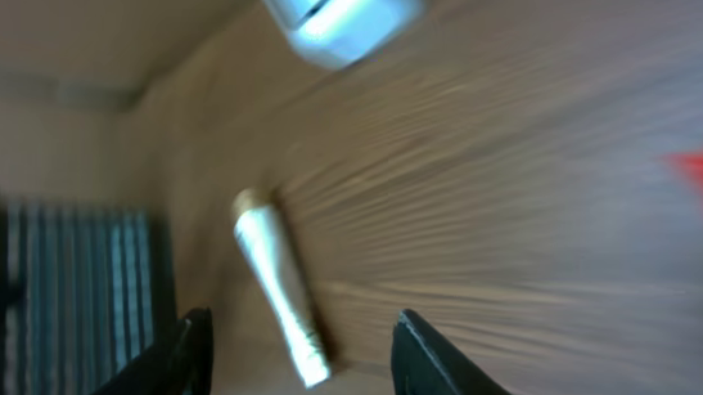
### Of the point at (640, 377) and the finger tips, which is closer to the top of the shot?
The finger tips are nearer the top of the shot than the point at (640, 377).

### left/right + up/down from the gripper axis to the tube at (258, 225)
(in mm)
Move the gripper 50 mm left and 170 mm down.

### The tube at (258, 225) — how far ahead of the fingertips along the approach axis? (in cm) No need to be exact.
Roughly 33 cm.

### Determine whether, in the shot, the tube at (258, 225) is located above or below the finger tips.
In the shot, the tube at (258, 225) is above the finger tips.

